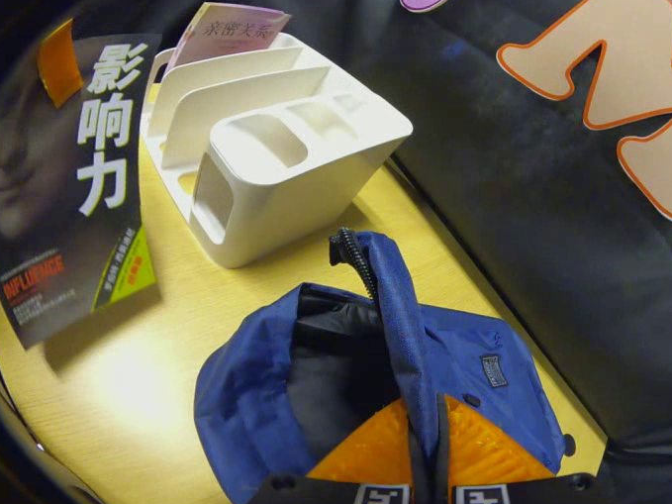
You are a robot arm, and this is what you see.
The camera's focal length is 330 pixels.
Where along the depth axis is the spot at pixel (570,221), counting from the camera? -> approx. 35.2 centimeters
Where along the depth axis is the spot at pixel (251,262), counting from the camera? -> approx. 37.6 centimeters
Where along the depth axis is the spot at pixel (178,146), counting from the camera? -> approx. 34.9 centimeters
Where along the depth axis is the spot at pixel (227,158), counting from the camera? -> approx. 25.1 centimeters
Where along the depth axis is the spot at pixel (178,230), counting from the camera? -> approx. 34.8 centimeters
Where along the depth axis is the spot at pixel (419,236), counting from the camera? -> approx. 53.1 centimeters
